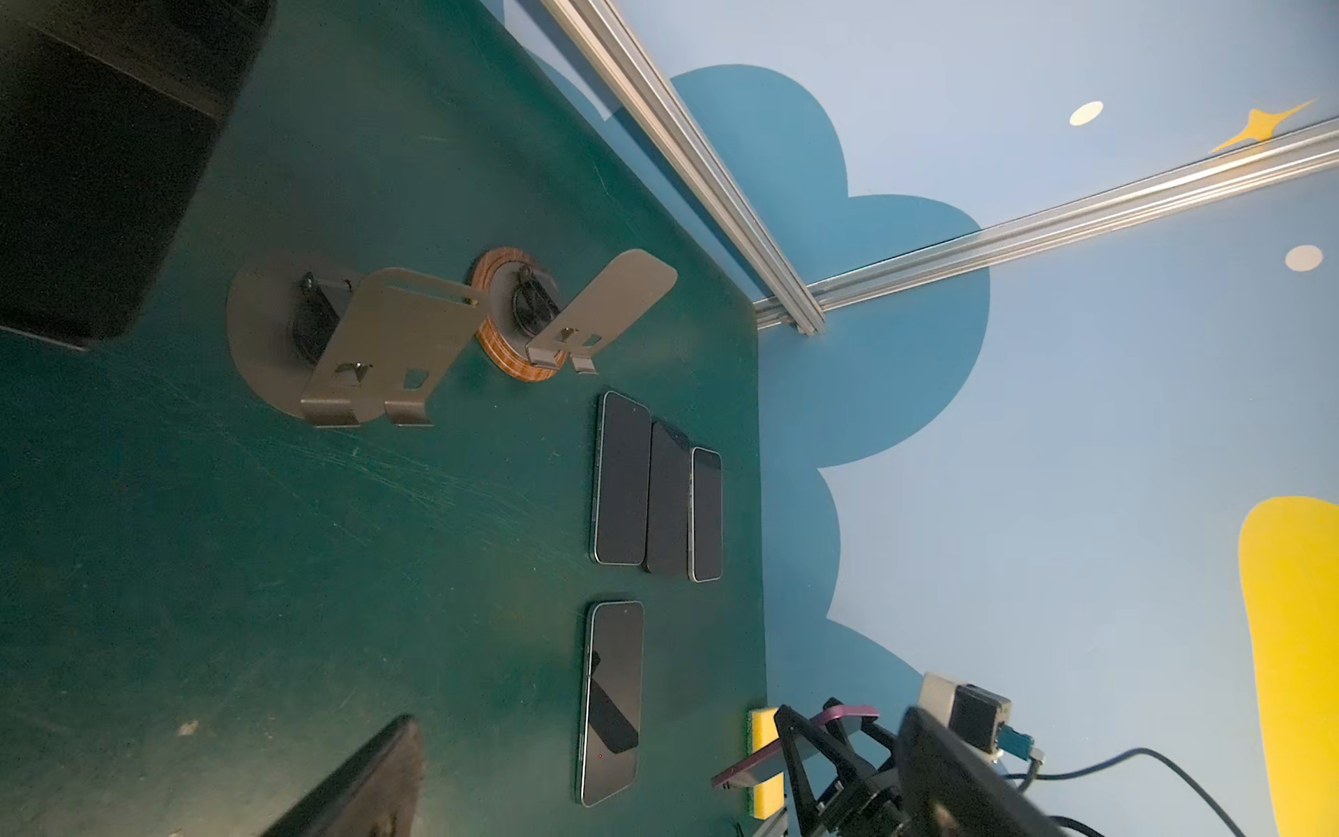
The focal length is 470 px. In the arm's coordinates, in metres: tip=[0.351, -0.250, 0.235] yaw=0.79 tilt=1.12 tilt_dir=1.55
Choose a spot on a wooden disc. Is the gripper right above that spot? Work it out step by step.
Wooden disc: at (495, 259)
Going straight down, the gripper lands at: (252, 646)
Offset right in the picture ≈ 0.100 m
Offset up in the picture ≈ 0.231 m
Picture right, in the arm's axes = (cos(yaw), sin(yaw)) = (cos(0.79), sin(0.79)) = (0.704, 0.710)
Picture up, in the arm's axes = (-sin(yaw), cos(yaw)) = (-0.710, 0.704)
Move = offset right × picture right + offset up × picture up = 0.100 × (0.704, 0.710) + 0.231 × (-0.710, 0.704) = (-0.094, 0.234) m
Goal = tip + move = (0.351, -0.250) + (-0.094, 0.234) = (0.257, -0.016) m
Distance to move = √((-0.094)² + 0.234²) = 0.252 m
Lined up (within 0.02 m)? 0.252 ≥ 0.02, so no
